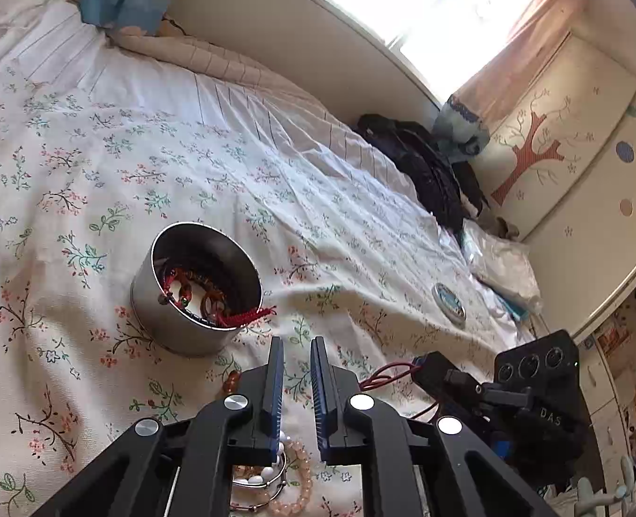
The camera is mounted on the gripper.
Between the bedspread at pixel (x=60, y=193) and the small round lid at pixel (x=449, y=300), the one more in the foreground is the bedspread.
In camera coordinates, the round tin at pixel (x=195, y=322) has a depth of 16.6 cm.
The depth of the surface at (x=303, y=141) is 69.0 cm.
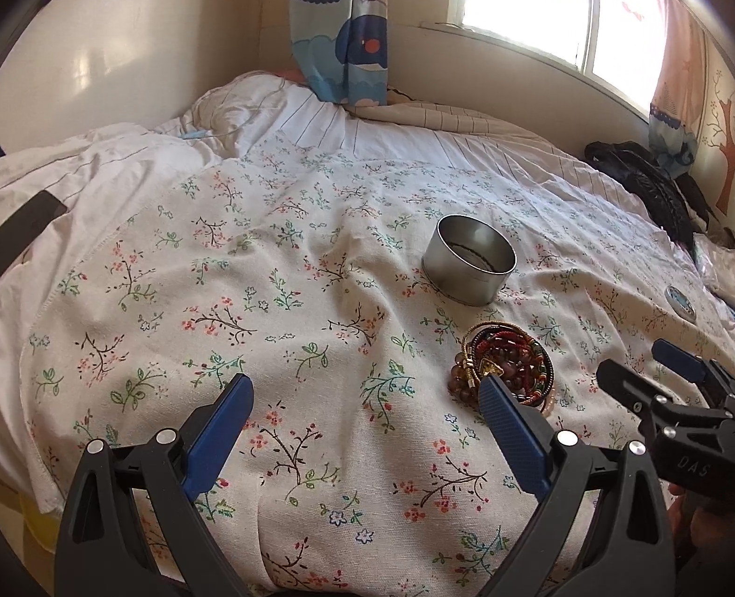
Between the surface at (x=373, y=522) and the surface at (x=495, y=294), the one more in the foreground is the surface at (x=373, y=522).
In camera coordinates, the surface at (x=232, y=220) has a depth of 33.1 cm.
The depth of the surface at (x=239, y=294) is 24.0 cm.
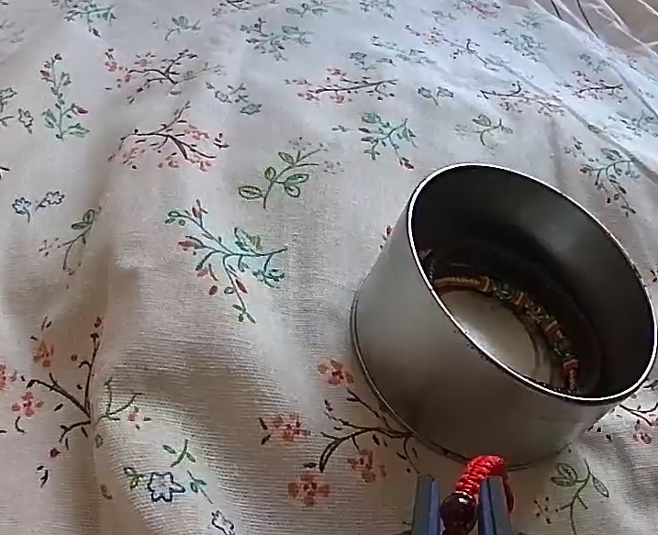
Between the surface at (x=441, y=439) and the bedspread at pixel (x=89, y=170), the one more in the foreground is the surface at (x=441, y=439).
In camera coordinates, the surface at (x=407, y=249) has a depth of 15.9 cm.
The depth of the surface at (x=622, y=105) is 37.3 cm.
